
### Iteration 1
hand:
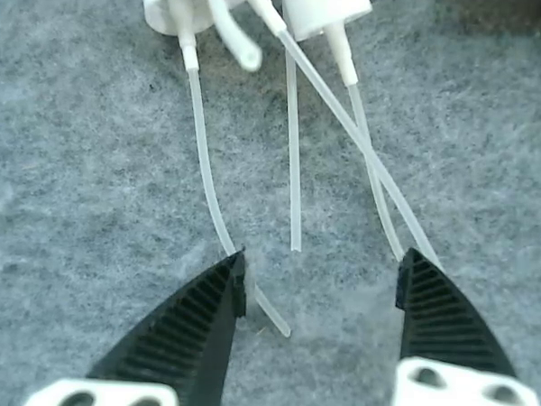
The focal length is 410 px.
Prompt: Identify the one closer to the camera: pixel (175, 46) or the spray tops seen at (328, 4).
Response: the spray tops seen at (328, 4)

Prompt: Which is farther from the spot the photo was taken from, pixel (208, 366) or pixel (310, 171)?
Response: pixel (310, 171)


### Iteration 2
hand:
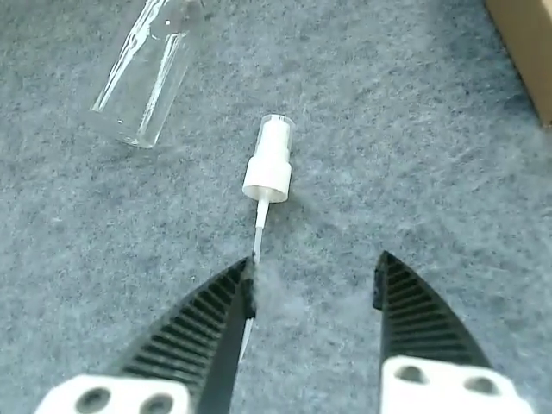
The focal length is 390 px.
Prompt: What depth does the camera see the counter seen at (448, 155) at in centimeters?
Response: 18.4 cm

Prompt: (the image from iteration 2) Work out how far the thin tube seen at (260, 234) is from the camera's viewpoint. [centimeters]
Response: 18.4 cm

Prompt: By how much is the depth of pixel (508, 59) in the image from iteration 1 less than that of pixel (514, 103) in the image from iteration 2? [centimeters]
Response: 4.5 cm

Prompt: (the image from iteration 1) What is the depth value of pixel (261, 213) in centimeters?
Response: 13.4 cm

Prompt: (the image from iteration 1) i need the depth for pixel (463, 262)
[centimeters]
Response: 13.3 cm

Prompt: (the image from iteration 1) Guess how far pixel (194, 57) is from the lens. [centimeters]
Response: 13.4 cm

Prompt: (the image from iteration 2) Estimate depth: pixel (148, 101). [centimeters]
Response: 24.2 cm

